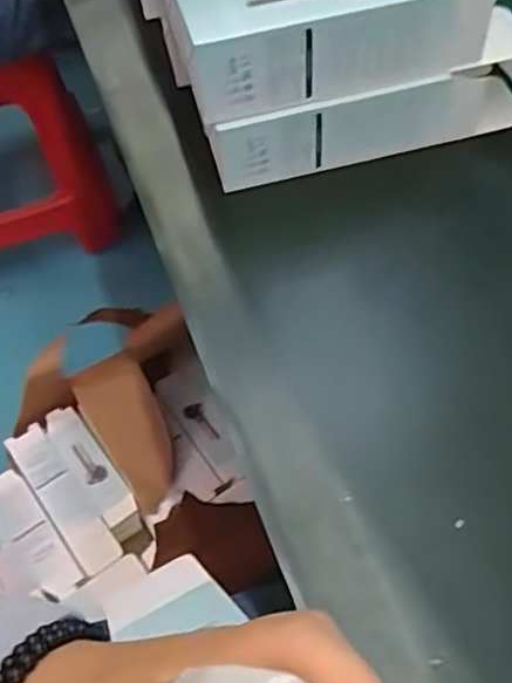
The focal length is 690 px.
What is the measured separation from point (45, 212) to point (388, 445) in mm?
1006

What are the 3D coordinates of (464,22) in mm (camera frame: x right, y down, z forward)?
(130, -199, 424)

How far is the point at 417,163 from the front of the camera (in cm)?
49.2

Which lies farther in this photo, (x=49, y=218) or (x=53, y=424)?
(x=49, y=218)

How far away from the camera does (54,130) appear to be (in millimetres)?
1595

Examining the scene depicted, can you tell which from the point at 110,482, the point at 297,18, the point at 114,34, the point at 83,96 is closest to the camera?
the point at 297,18

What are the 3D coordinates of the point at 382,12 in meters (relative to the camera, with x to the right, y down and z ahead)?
(0.075, -0.196, 0.405)

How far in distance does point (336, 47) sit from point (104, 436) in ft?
2.823

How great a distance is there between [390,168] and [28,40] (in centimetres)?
74.0

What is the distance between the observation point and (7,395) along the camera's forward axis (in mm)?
1880

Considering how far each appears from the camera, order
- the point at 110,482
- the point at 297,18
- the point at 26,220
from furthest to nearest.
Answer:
the point at 26,220 → the point at 110,482 → the point at 297,18

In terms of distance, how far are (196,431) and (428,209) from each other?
73.0cm

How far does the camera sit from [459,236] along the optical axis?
47.0 centimetres

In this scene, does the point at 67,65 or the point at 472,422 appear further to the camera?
the point at 67,65

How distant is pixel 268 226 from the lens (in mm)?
507

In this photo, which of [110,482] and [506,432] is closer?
[506,432]

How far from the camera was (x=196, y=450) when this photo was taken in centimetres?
112.8

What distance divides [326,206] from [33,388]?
0.774 m

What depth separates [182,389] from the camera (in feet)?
3.926

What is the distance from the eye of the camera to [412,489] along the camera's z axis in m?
0.463

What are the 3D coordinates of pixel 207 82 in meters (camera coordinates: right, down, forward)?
(-0.029, -0.157, 0.416)

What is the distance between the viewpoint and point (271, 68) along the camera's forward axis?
41.4cm

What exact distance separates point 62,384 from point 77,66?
2.324 ft
